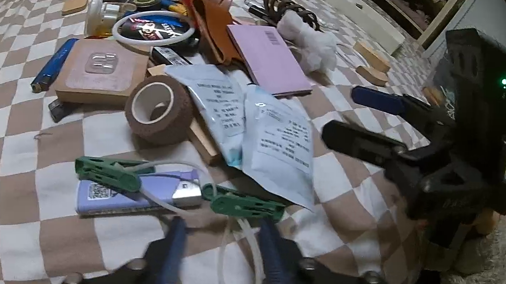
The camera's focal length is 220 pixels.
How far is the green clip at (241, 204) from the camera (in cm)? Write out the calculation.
Real span ≈ 1.3 cm
Edges: (238, 216), (244, 194)
Span in pixels = √((244 - 238)² + (216 - 194)²) = 23 px
Depth = focal length × real span / span in pixels = 220 × 1.3 / 23 = 12.4 cm
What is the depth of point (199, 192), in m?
0.128
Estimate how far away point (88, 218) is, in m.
0.112
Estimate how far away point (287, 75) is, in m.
0.199
